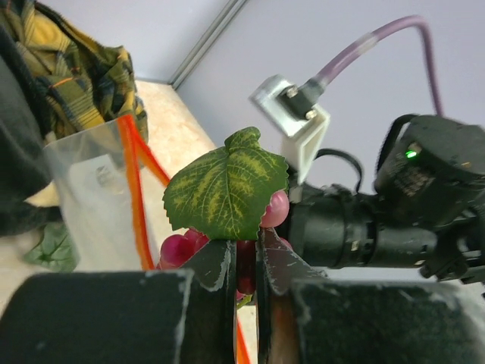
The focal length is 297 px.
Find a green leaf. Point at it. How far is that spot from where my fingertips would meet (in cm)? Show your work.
Where the fingertips would meet: at (248, 220), depth ~ 14.9 cm
Green leaf: at (225, 187), depth ~ 10.7 cm
Ahead = object depth - fingertip depth = 10.7 - 14.9 = -4.2 cm
Right of the fingertips ~ -0.8 cm
Down from the fingertips ~ -1.7 cm
Total distance = sqrt(ahead**2 + right**2 + down**2) = sqrt((-4.2)**2 + (-0.8)**2 + (-1.7)**2) = 4.6 cm
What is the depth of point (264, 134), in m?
0.84
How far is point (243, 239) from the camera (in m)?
0.10
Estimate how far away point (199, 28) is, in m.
0.82
